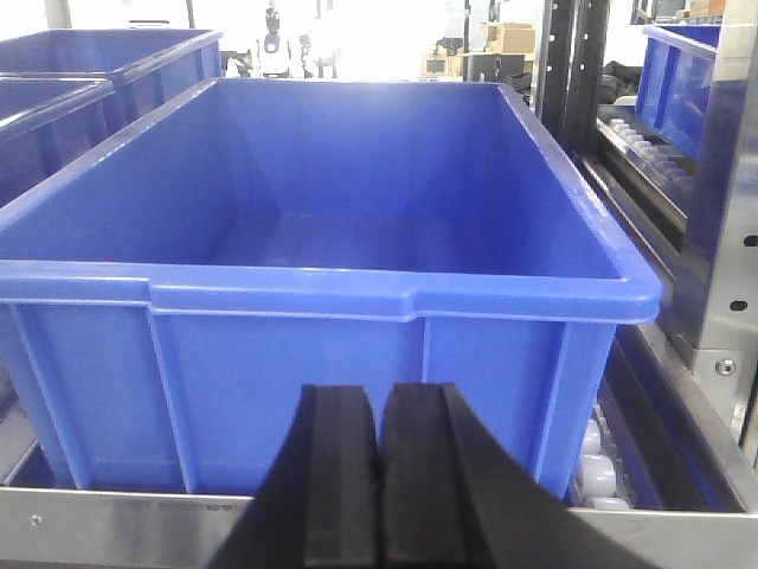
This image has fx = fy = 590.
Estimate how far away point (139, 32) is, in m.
1.083
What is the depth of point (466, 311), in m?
0.285
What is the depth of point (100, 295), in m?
0.286
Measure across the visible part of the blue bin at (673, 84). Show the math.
Physical span: about 20.4 cm
Edges: (666, 140), (682, 27)
Apparent span = sqrt((682 - 666)^2 + (140 - 27)^2) = 114 px
